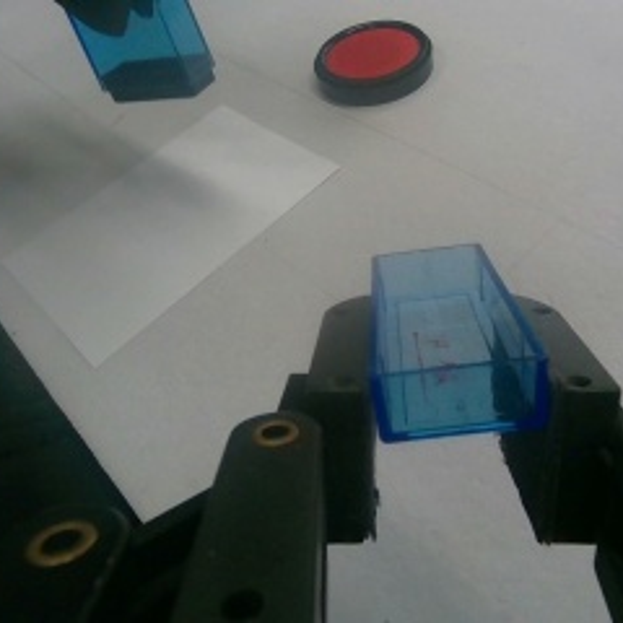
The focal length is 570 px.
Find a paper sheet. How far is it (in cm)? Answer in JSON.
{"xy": [167, 227], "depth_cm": 28.3}
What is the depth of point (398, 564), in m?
0.17
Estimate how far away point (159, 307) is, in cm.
25.3
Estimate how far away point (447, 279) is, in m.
0.12
